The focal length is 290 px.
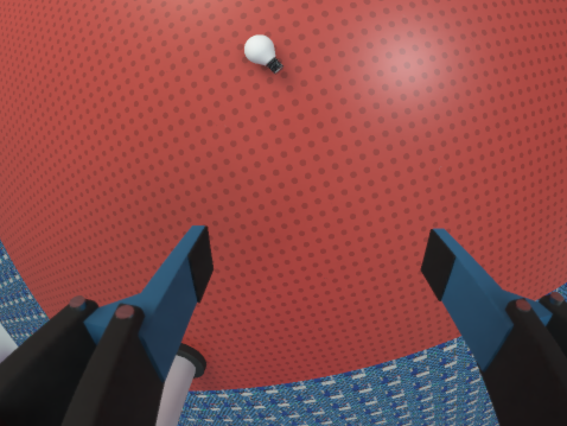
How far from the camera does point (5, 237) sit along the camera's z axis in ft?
1.473

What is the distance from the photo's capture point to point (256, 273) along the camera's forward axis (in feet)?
1.272

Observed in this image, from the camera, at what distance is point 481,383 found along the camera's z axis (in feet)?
5.648

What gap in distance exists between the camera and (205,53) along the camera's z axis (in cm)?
28.4

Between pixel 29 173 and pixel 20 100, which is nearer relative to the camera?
pixel 20 100

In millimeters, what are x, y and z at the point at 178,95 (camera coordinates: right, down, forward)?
(-125, -136, 305)

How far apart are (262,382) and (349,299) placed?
26.5 centimetres

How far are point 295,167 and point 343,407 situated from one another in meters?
2.263

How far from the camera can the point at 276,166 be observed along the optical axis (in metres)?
0.327

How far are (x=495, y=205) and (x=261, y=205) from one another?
311 mm

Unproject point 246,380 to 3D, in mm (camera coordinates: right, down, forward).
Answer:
(-76, 324, 494)

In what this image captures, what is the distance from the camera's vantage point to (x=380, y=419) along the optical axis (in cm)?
195.1

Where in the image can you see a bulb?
(262,52)

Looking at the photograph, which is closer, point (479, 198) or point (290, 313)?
point (479, 198)

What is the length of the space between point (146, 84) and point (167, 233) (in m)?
0.198

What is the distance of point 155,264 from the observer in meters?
0.403

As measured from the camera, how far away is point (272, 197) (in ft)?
1.124

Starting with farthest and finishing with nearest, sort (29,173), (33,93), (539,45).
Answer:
(29,173), (33,93), (539,45)
